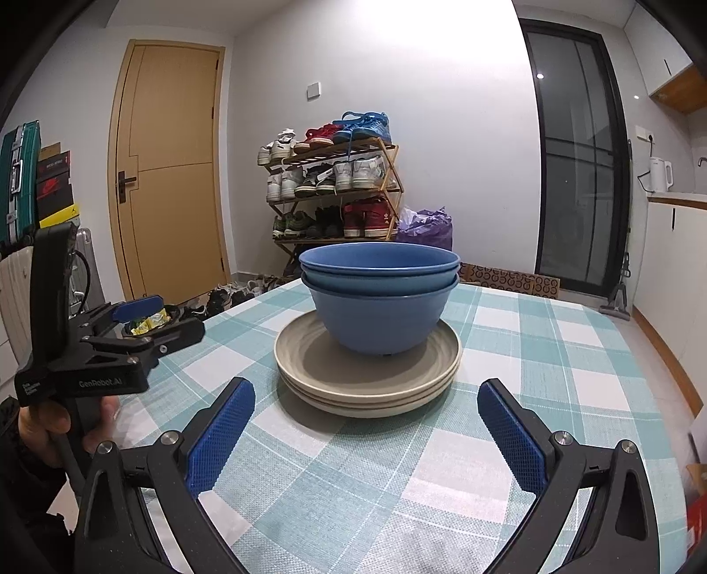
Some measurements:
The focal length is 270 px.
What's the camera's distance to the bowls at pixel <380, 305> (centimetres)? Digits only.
22.3

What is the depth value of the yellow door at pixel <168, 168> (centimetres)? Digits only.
137.5

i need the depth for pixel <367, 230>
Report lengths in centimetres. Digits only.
112.3

